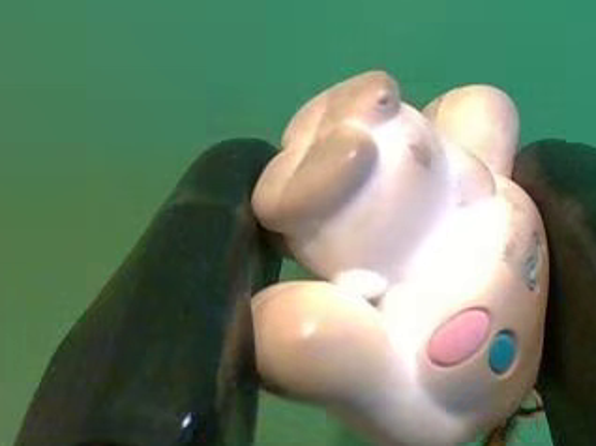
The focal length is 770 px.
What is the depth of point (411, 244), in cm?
7.7
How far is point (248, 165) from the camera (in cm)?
8.8
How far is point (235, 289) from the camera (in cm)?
7.0
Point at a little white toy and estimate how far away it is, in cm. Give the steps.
Location: (390, 197)
Edges: (304, 265), (548, 265)
Apparent size = 548 - 304 = 244 px
Physical size ~ 2.5 cm
Distance = focal length * physical size / apparent size = 770 * 2.5 / 244 = 7.9 cm
